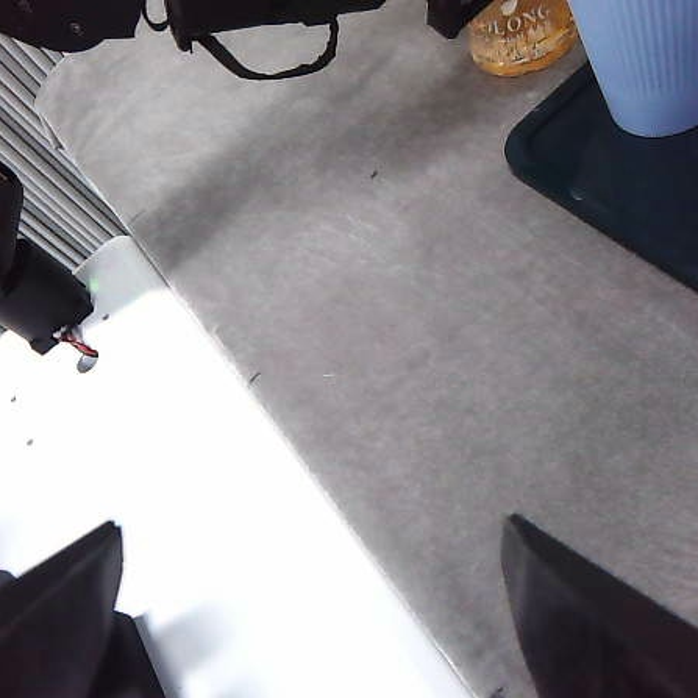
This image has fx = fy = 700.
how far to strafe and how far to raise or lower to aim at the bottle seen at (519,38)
4.8 in to the right and 4.1 in up
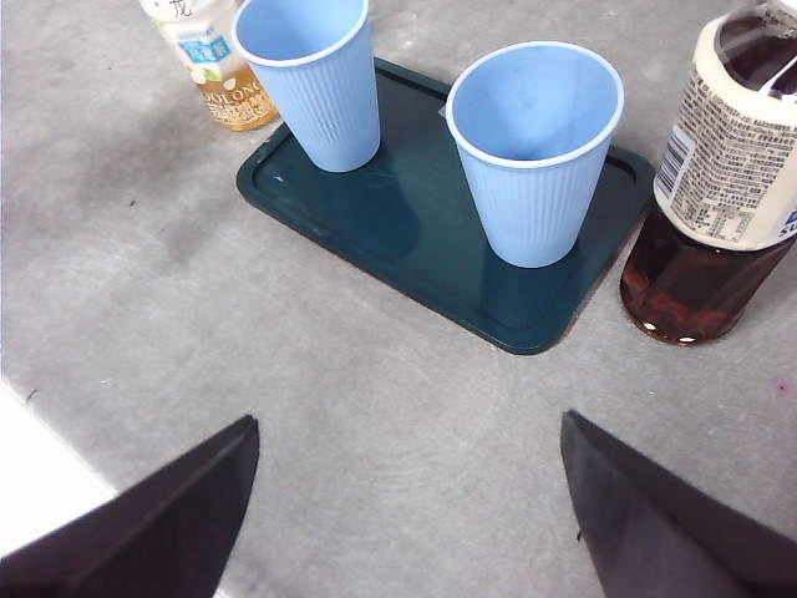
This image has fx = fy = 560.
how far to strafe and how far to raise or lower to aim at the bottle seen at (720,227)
4.8 in to the right and 0.7 in up
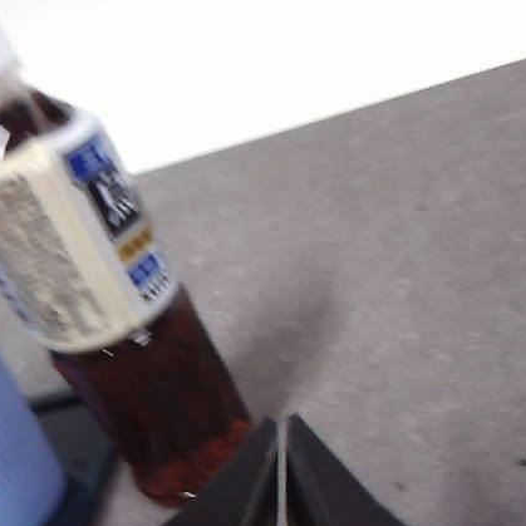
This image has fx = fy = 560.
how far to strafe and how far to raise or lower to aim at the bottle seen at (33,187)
3.1 in to the left and 1.6 in up
